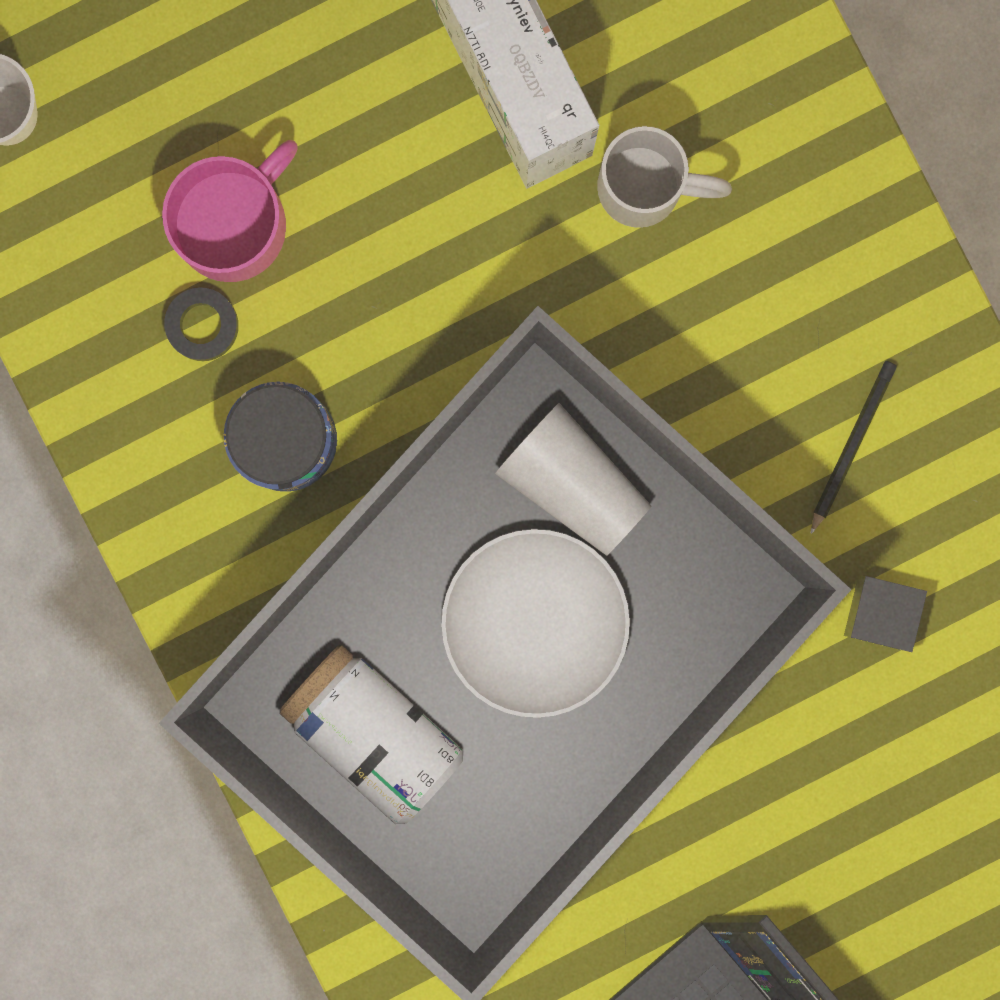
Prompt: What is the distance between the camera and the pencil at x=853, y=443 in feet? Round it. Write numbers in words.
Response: Eight feet.

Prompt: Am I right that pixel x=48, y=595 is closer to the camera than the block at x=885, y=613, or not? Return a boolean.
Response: False

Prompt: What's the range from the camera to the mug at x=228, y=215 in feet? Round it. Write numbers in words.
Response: Eight feet.

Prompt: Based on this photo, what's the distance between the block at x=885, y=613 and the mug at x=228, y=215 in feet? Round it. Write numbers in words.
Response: Two feet.

